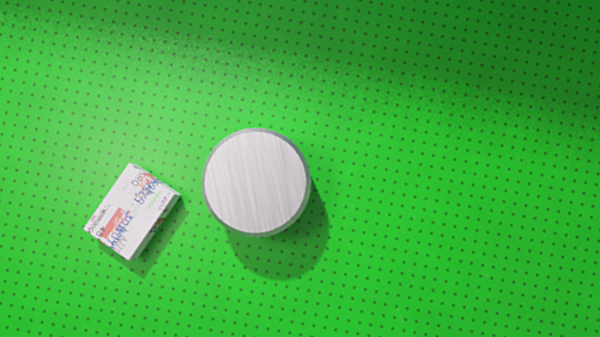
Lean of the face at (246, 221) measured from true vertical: 90 deg
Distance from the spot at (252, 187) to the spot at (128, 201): 4 inches
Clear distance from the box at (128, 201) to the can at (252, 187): 1 inch
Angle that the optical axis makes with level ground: 84 deg
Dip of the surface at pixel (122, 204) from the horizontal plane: 0 deg
